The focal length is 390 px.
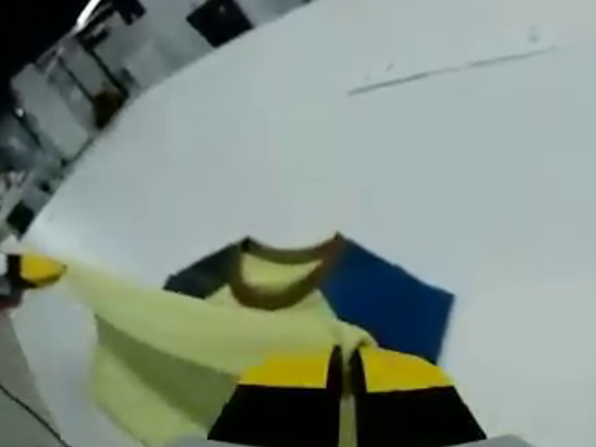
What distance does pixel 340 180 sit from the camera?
39.3cm

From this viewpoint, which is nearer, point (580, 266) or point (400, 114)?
point (580, 266)

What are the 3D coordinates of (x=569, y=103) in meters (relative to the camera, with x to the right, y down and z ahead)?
(0.234, -0.100, 0.266)

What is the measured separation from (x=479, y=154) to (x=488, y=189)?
4.3 centimetres

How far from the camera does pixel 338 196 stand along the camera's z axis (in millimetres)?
377

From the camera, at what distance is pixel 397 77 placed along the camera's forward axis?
46.0cm

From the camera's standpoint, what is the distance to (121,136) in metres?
1.376

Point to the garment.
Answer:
(198,332)

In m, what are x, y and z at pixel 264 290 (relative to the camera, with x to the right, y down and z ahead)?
(-0.030, 0.060, 0.342)

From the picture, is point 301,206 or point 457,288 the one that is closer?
point 457,288

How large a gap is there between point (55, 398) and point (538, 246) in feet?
2.049

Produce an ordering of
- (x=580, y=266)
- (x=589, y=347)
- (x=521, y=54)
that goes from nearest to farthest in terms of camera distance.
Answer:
(x=589, y=347) → (x=580, y=266) → (x=521, y=54)

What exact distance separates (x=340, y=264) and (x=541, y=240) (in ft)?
0.506

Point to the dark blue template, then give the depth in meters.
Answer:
[382, 295], 0.266 meters

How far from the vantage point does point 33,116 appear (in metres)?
5.598

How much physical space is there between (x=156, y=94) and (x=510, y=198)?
5.091ft

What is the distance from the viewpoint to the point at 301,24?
91.6 centimetres

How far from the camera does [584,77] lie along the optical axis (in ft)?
0.884

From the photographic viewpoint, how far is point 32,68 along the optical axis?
18.049 ft
